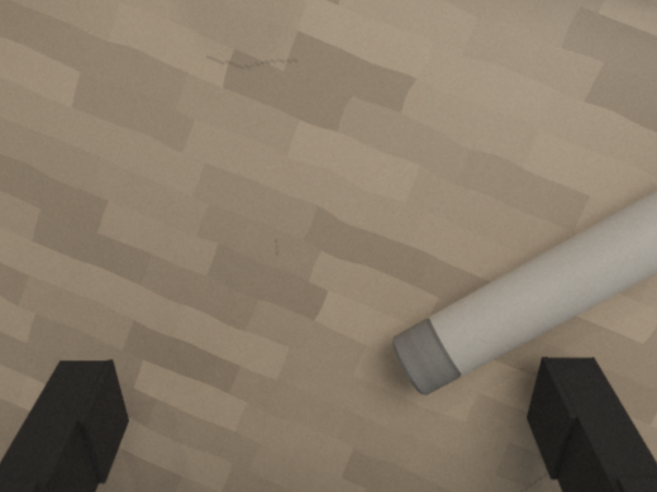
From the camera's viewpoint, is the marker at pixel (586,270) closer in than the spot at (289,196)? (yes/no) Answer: yes
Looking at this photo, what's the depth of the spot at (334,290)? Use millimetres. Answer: approximately 152 millimetres
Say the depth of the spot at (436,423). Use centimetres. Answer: approximately 15.4 centimetres
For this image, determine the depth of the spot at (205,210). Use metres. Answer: approximately 0.153 metres
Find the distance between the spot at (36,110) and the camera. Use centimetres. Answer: approximately 15.5 centimetres
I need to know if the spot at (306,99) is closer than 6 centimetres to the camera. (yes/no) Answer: no
